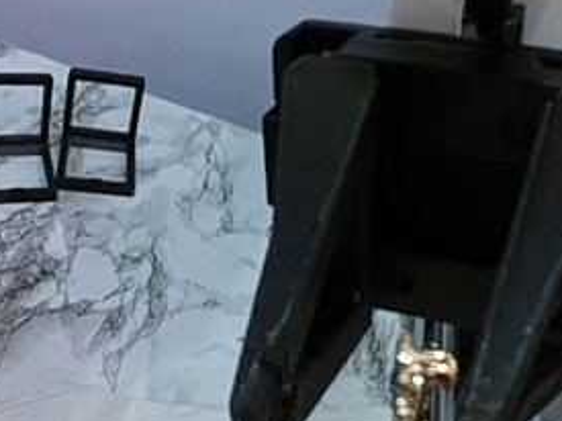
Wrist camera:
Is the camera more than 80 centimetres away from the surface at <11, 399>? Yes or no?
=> no
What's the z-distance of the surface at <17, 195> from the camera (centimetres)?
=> Estimated at 55.6 centimetres.
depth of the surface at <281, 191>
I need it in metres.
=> Close to 0.125 metres.
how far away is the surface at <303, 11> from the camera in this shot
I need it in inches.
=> I'd say 28.1 inches.
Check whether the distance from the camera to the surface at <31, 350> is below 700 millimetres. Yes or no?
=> yes
